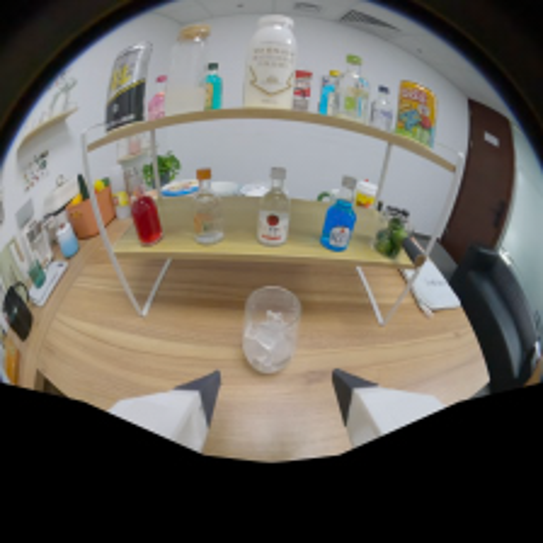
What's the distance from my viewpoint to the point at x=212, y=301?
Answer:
About 39.9 cm.
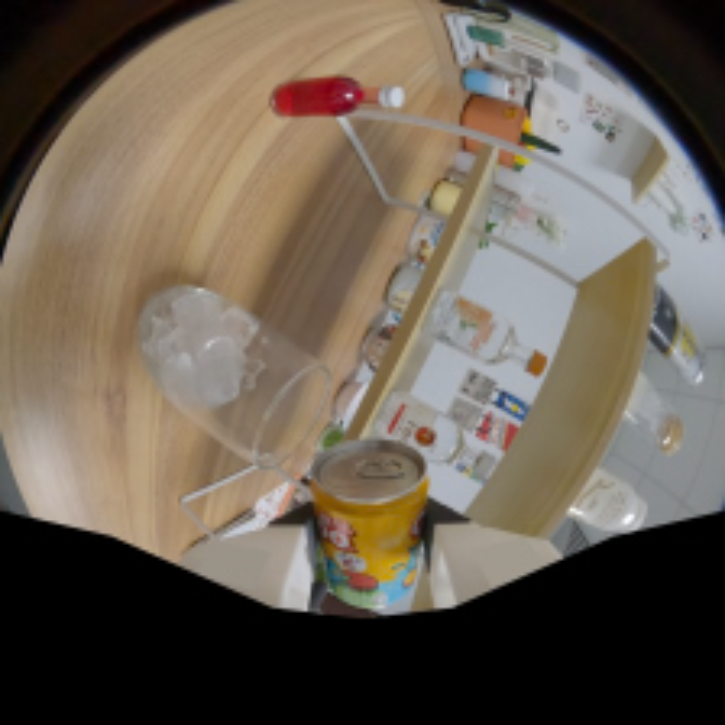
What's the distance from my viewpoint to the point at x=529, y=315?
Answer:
About 173.5 cm.
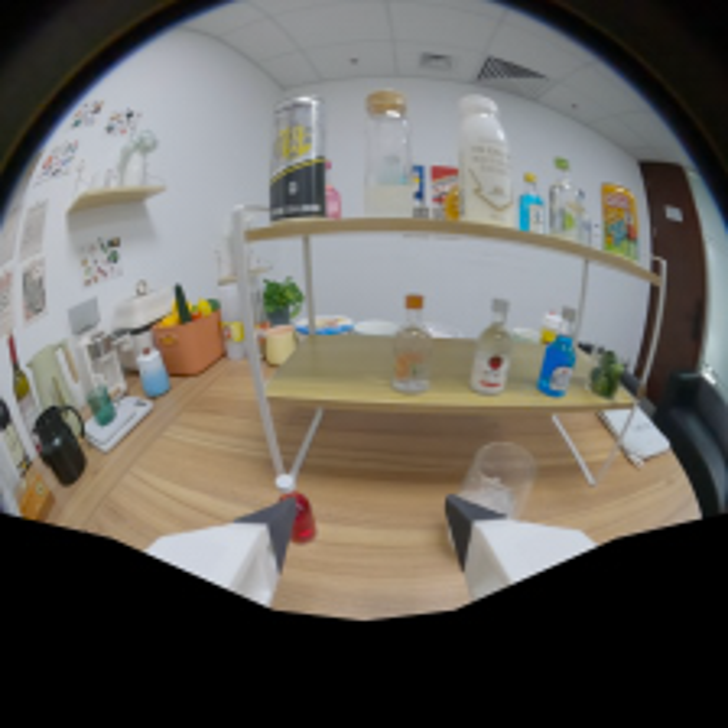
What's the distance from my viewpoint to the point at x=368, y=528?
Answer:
About 30.5 cm.
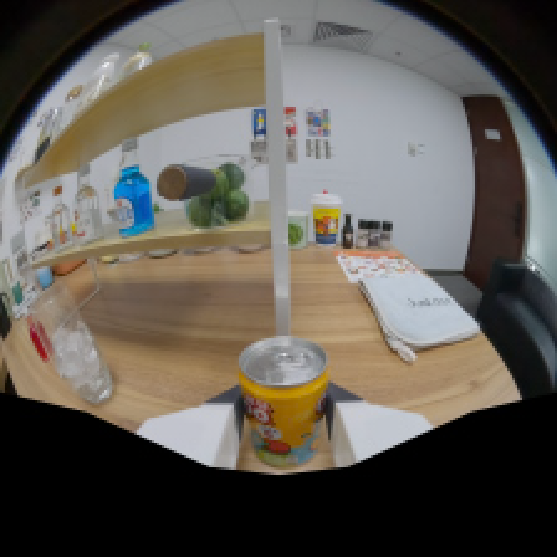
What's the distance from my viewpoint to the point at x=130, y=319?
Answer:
About 31.1 cm.
